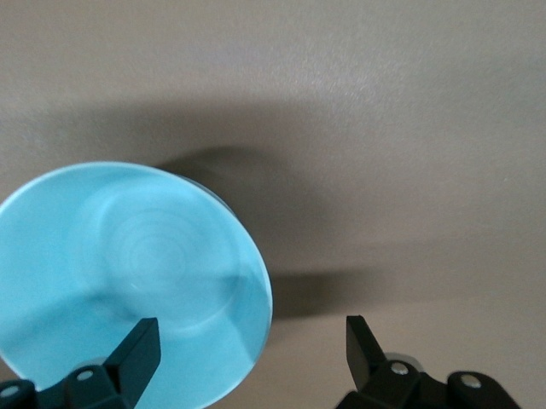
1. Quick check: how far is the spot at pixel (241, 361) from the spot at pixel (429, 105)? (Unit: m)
0.151 metres
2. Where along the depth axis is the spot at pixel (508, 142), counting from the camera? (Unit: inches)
6.4 inches
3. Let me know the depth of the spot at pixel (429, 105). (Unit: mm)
158 millimetres
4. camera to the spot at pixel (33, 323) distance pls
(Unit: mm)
153 millimetres
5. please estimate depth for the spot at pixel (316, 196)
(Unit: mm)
170 millimetres
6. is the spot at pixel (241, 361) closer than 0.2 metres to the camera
yes
